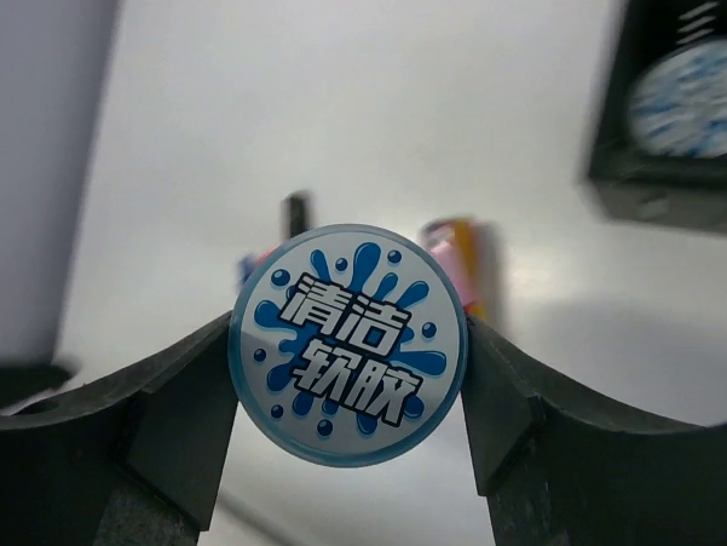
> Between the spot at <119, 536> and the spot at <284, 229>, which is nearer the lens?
the spot at <119, 536>
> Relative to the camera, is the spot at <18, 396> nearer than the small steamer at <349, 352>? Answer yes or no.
I can't find the small steamer in this picture.
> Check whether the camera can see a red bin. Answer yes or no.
no
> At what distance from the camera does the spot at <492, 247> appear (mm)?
376 millimetres
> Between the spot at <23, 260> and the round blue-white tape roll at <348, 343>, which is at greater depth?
the spot at <23, 260>
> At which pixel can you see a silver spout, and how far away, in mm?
I can't tell, because I don't see any silver spout.
